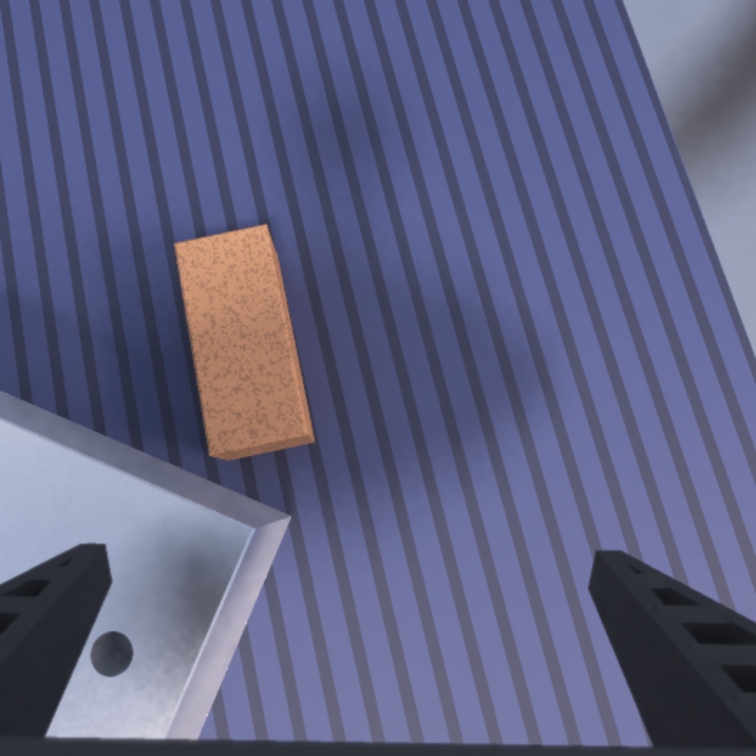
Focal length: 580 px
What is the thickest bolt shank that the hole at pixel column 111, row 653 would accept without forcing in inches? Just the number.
0.3
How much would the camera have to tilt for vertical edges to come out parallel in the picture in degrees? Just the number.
79
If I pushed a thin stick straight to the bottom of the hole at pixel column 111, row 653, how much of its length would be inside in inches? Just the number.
0.5
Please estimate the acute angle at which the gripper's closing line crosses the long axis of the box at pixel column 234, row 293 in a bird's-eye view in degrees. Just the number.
77
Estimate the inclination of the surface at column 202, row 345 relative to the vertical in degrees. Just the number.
90
